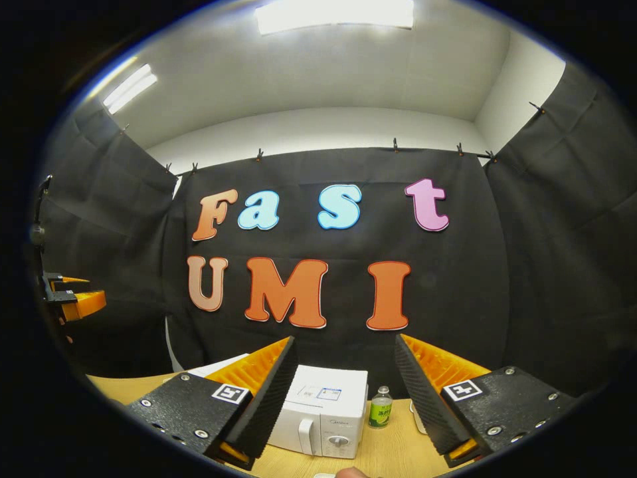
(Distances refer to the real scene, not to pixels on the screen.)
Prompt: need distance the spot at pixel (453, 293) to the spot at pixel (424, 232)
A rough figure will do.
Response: 28 cm

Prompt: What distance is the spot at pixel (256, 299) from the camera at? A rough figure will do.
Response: 78 cm

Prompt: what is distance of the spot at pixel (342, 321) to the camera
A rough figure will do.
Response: 68 cm

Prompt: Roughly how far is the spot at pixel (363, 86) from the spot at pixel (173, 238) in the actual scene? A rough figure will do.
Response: 208 cm

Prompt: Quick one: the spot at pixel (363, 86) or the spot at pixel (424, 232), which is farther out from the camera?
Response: The spot at pixel (363, 86)

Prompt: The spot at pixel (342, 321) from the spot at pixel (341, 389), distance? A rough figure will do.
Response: 33 cm

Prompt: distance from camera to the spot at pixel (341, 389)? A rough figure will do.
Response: 36 cm

